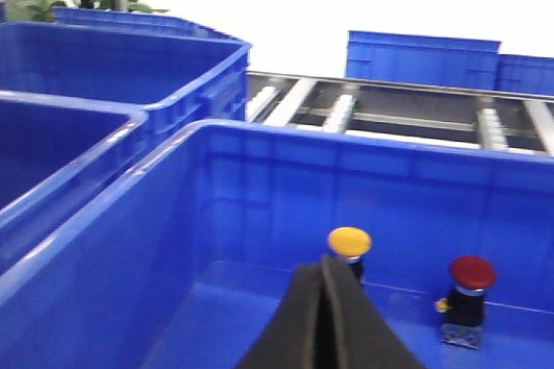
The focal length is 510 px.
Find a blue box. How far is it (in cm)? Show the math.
Location: (379, 56)
Endpoints: (348, 54), (496, 65)
Apparent span = sqrt((496 - 348)**2 + (65 - 54)**2) = 148 px
Real span ~ 35.0 cm
Depth = focal length * real span / apparent span = 510 * 35.0 / 148 = 120.6 cm
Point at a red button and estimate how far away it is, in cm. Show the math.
Location: (472, 271)
Endpoints: (450, 272), (495, 272)
Apparent span = 495 - 450 = 45 px
Real span ~ 3.6 cm
Depth = focal length * real span / apparent span = 510 * 3.6 / 45 = 40.8 cm
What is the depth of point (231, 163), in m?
0.477
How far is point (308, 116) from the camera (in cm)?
106.9
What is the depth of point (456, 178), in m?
0.438
